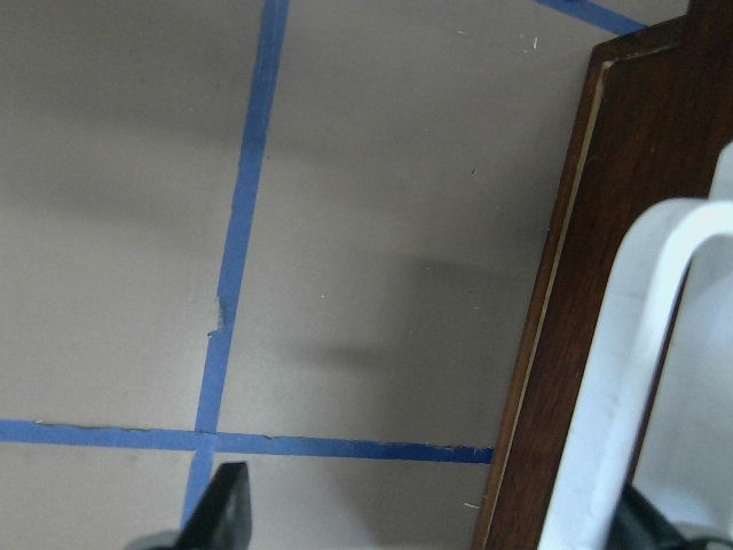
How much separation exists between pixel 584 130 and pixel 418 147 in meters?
0.09

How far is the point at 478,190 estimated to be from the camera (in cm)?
27.3

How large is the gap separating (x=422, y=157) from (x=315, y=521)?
0.647ft

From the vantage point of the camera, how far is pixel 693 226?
0.416 feet

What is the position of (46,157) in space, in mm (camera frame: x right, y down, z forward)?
(-132, -46, 213)

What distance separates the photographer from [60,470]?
0.775 ft

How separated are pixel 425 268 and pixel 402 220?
0.093 feet

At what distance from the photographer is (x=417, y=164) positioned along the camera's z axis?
260mm

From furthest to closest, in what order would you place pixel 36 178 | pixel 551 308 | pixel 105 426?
1. pixel 551 308
2. pixel 105 426
3. pixel 36 178

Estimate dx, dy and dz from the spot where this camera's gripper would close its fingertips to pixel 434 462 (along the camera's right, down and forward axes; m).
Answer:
(0.024, 0.046, 0.136)

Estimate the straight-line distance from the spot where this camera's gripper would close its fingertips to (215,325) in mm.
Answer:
124

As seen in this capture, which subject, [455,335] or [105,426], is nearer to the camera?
[105,426]

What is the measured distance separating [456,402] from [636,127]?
165mm

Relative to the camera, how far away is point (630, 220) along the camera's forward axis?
0.770 ft

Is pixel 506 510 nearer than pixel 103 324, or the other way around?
pixel 103 324

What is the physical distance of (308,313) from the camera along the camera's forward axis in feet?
0.84

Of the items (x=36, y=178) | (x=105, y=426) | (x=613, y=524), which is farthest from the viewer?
(x=105, y=426)

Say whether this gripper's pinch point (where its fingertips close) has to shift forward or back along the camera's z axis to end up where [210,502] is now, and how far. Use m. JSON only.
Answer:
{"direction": "back", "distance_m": 0.039}

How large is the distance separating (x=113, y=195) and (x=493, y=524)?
0.841ft

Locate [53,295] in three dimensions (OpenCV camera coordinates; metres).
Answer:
(-0.135, 0.010, 0.222)

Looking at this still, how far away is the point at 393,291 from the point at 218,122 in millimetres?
115

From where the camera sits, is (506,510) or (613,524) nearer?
(613,524)

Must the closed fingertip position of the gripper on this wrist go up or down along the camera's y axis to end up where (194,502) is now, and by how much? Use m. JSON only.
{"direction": "down", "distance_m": 0.052}

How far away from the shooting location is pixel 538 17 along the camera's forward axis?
266mm

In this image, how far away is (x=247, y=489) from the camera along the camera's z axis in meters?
0.14

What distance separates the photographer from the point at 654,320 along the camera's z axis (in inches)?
4.94

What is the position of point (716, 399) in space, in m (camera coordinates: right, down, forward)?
(0.106, 0.040, 0.163)
